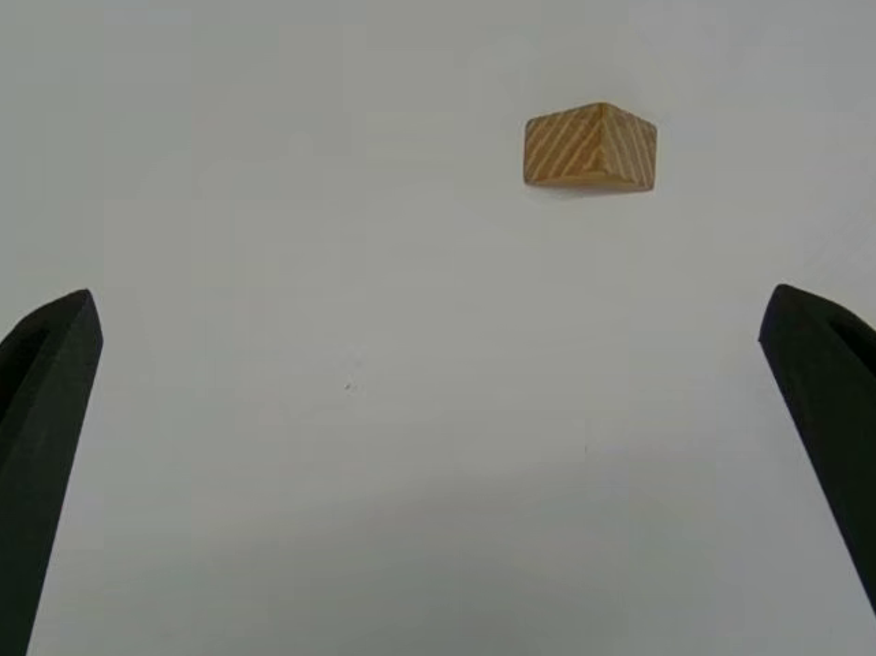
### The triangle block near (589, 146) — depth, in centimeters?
31 centimeters

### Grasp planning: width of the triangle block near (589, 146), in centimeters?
3 centimeters

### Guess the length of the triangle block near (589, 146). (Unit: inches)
2 inches

